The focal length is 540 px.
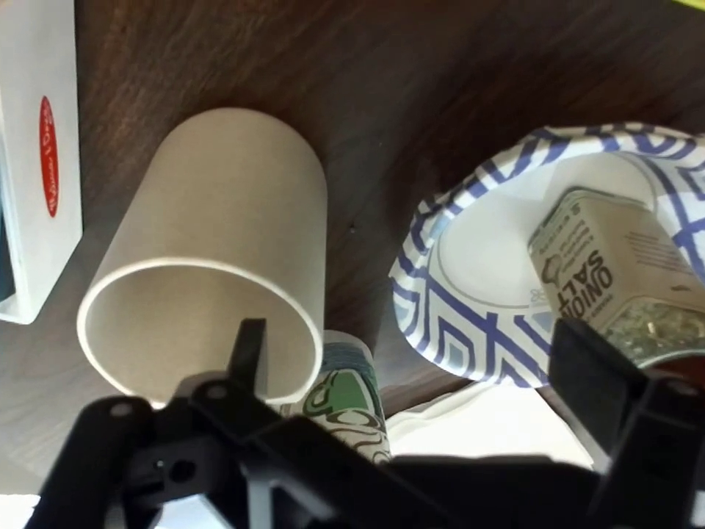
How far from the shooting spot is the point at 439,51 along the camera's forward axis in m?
0.21

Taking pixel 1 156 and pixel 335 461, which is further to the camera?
pixel 1 156

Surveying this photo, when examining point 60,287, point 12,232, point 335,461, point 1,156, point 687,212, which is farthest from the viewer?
point 60,287

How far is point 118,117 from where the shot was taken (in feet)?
0.75

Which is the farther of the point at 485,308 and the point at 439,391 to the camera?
the point at 439,391

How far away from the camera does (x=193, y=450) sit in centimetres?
11.0

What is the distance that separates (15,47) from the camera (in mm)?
158

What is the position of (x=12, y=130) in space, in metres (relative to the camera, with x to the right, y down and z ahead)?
(-0.110, -0.044, 0.167)

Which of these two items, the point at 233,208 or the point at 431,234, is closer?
the point at 233,208

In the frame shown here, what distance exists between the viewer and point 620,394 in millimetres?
133

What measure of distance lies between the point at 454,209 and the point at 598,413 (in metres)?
0.09

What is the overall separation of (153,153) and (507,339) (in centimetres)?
20.2

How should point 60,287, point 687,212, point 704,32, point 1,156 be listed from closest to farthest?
point 1,156
point 704,32
point 687,212
point 60,287

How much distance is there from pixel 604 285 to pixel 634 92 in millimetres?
81

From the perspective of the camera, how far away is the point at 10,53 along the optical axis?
0.15 meters

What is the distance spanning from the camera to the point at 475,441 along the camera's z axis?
1.254ft

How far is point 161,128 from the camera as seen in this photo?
231 millimetres

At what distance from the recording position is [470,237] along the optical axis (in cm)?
26.8

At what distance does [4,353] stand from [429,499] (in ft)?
1.14

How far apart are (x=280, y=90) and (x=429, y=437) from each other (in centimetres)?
26.0

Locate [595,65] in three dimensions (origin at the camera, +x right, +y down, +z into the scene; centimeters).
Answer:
(9.4, -7.8, 21.9)

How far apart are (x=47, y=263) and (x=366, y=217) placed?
0.483ft

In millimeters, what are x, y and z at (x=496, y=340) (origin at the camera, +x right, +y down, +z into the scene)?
(76, 40, 291)
